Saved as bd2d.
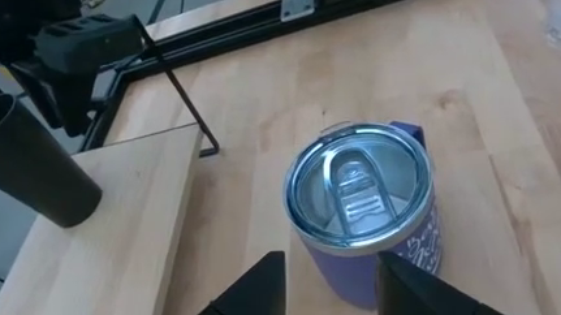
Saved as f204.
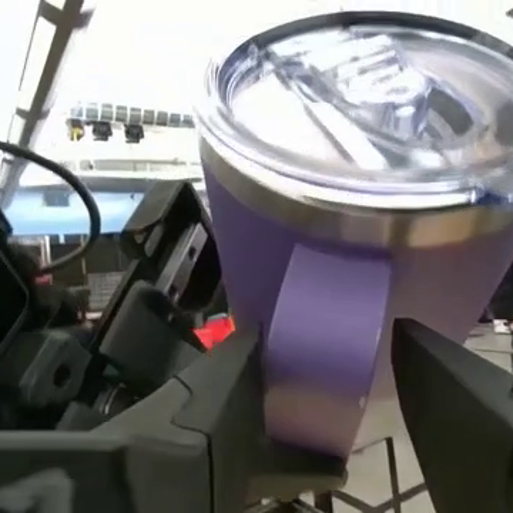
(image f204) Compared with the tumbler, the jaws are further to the left in the image.
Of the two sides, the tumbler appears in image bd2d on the left.
